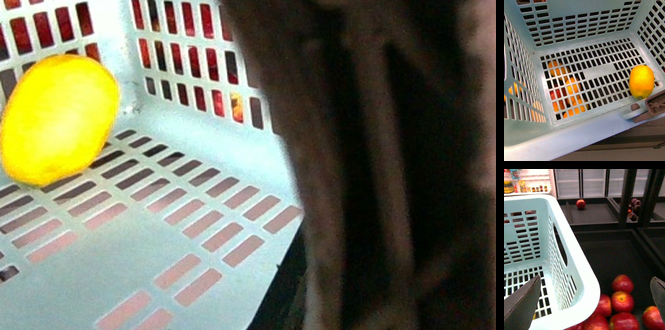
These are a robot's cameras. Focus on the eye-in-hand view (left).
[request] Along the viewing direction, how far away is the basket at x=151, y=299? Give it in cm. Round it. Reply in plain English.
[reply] The distance between the lens and the basket at x=151, y=299 is 23 cm.
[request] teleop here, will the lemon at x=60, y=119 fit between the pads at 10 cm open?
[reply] yes
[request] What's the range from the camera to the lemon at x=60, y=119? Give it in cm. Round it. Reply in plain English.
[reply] The distance between the camera and the lemon at x=60, y=119 comes out to 29 cm.
